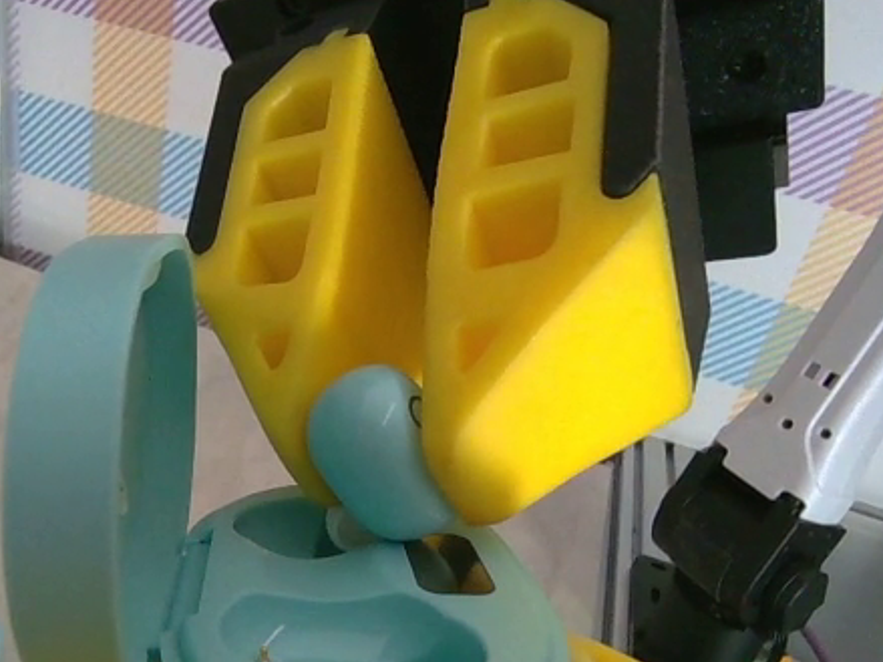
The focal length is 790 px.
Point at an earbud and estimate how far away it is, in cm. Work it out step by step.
Location: (377, 449)
Opposite edges: (349, 374), (400, 539)
Size in pixels = sqrt((400 - 349)**2 + (539 - 374)**2) = 173 px
True size ~ 1.9 cm
Distance from the camera = focal length * true size / size in pixels = 790 * 1.9 / 173 = 8.7 cm
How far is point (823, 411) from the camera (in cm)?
38.9
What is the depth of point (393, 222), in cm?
11.1
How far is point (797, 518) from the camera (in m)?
0.392
